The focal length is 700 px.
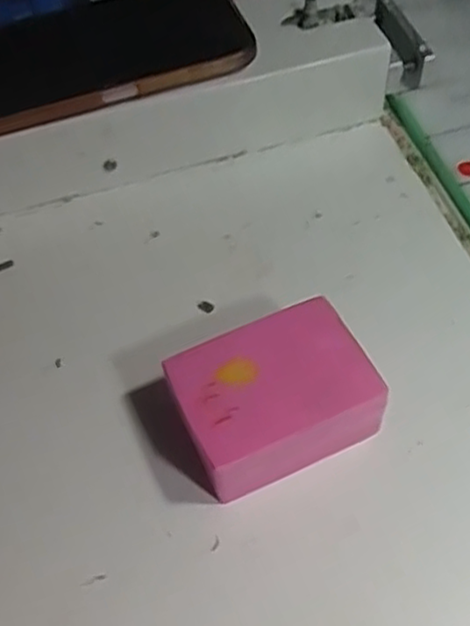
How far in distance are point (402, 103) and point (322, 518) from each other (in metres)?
0.24

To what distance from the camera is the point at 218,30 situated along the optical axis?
45.8 cm

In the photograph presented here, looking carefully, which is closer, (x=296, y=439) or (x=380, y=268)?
(x=296, y=439)

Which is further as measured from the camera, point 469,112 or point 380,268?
point 469,112

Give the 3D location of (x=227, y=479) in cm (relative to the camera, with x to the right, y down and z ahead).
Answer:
(-0.3, 6.1, 25.4)

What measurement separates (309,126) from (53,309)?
0.17m

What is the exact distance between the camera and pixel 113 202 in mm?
373

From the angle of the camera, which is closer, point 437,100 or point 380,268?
point 380,268

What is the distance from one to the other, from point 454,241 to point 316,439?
0.455ft

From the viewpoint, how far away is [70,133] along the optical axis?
0.35 metres

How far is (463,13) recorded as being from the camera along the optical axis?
0.44 meters

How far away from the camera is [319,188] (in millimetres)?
365

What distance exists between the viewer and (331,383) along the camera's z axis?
0.26m

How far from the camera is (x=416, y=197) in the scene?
0.36 metres

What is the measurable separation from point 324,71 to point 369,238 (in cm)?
9.0

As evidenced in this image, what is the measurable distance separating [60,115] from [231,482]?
0.19 metres

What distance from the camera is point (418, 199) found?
36.0 centimetres

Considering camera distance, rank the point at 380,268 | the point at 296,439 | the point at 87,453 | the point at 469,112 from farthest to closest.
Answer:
1. the point at 469,112
2. the point at 380,268
3. the point at 87,453
4. the point at 296,439

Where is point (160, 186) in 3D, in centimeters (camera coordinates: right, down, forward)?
(-3.9, -6.6, 37.6)

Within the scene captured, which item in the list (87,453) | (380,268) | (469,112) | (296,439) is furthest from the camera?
(469,112)

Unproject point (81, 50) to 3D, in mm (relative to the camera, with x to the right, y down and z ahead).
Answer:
(-87, -150, 418)

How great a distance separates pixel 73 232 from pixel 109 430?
11.6cm

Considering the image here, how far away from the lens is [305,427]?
25.0cm
